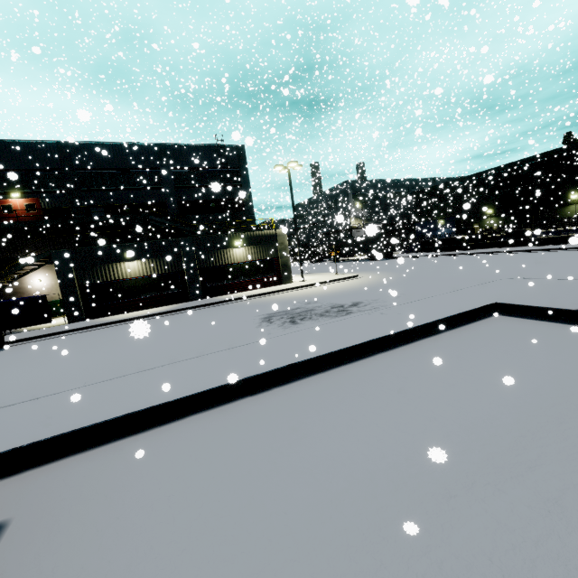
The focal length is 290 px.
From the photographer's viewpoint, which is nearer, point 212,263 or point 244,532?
point 244,532

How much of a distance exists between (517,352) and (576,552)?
18.4 ft

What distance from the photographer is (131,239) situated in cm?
2798

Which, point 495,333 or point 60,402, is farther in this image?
point 495,333

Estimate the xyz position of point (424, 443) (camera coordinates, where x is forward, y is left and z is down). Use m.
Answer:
(4.48, -2.09, 2.40)

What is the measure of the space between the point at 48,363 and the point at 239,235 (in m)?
15.8

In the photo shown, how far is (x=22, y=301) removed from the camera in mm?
18578

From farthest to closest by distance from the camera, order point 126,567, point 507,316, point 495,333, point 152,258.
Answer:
point 152,258
point 507,316
point 495,333
point 126,567

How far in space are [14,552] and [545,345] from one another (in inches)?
426

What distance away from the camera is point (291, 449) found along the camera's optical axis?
187 inches

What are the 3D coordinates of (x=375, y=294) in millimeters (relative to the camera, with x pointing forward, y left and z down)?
(16281, -4859, 331)

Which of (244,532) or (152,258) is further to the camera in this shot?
(152,258)

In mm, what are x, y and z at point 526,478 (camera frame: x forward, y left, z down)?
(3537, -2902, 2316)

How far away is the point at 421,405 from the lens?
217 inches

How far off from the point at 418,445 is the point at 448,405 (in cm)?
137

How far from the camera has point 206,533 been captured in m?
3.49

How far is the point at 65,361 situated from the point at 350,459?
11.8 meters

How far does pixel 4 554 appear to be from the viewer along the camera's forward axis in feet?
11.7

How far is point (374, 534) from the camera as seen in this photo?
3.21m

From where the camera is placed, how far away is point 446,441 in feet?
14.7

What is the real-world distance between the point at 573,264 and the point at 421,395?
1898cm

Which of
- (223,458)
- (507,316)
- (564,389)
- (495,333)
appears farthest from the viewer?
(507,316)

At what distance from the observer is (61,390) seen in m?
7.43
